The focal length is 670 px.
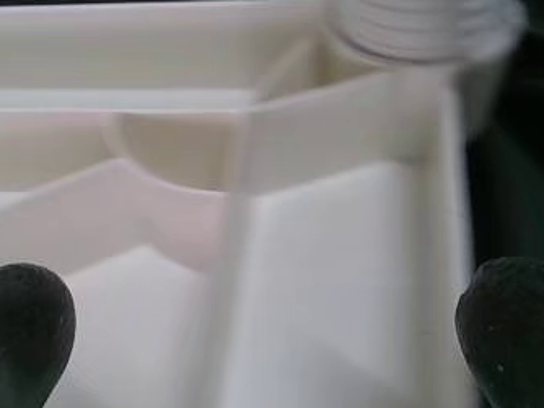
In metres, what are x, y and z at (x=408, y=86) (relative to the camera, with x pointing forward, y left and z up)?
(0.185, -0.037, 0.031)

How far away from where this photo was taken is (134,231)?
178mm

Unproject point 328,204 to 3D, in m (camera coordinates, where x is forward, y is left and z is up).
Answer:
(0.187, -0.016, 0.000)

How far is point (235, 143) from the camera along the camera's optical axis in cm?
18.2

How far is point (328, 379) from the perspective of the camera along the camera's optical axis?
0.146 m

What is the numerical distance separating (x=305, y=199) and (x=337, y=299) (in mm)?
36

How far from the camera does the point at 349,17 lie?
186 millimetres

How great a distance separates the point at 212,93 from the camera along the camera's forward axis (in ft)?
0.730

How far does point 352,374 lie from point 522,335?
65 mm

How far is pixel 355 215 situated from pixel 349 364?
4.8 cm

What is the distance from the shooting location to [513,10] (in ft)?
0.612

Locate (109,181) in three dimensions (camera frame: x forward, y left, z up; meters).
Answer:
(0.171, 0.042, 0.006)

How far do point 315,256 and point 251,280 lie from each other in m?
0.018

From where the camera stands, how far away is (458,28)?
179mm

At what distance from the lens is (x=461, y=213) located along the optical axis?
6.60 inches

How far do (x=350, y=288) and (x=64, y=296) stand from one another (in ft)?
0.279

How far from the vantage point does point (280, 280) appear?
16.8 cm
